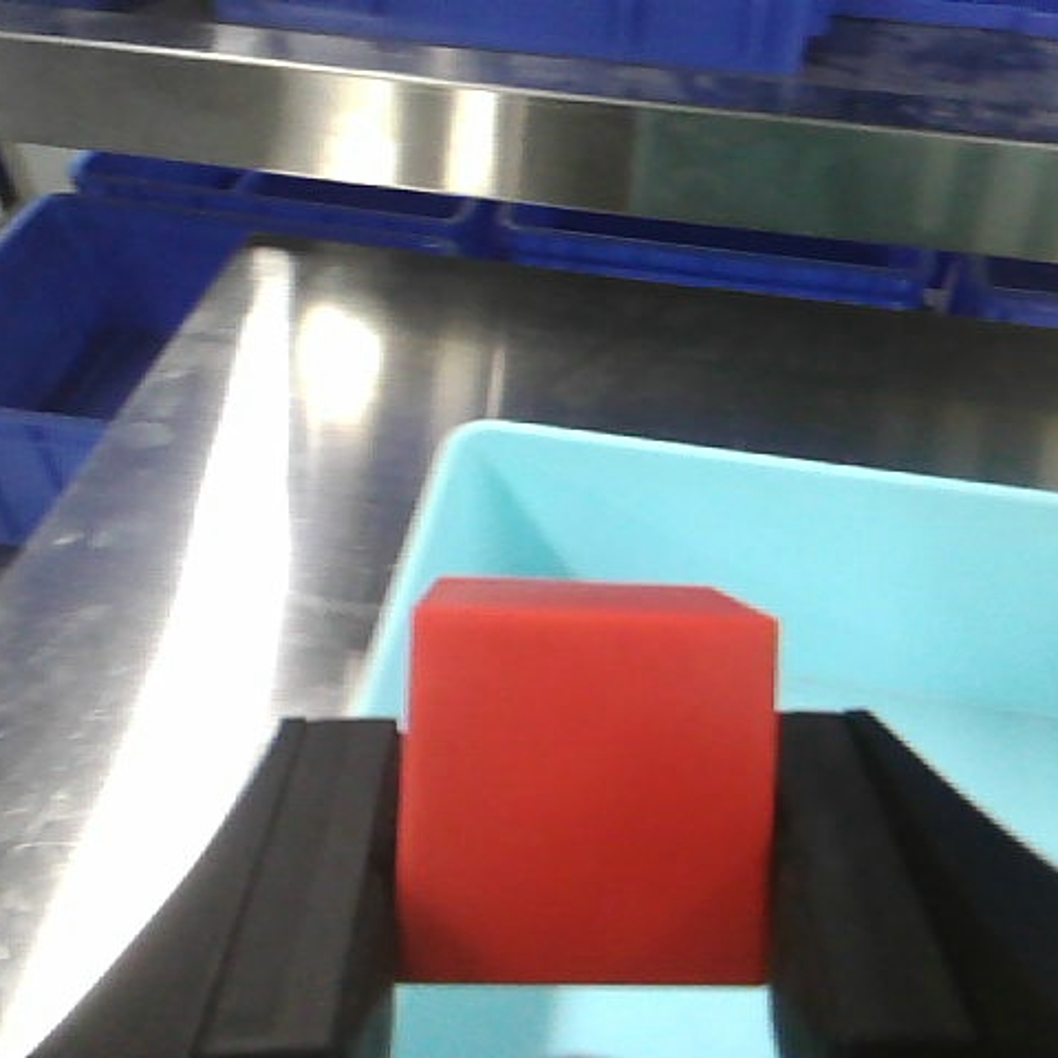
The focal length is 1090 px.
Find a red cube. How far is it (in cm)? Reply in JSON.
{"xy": [587, 776], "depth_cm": 10.1}
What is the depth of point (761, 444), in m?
0.50
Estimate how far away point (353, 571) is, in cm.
43.7
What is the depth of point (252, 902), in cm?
8.5
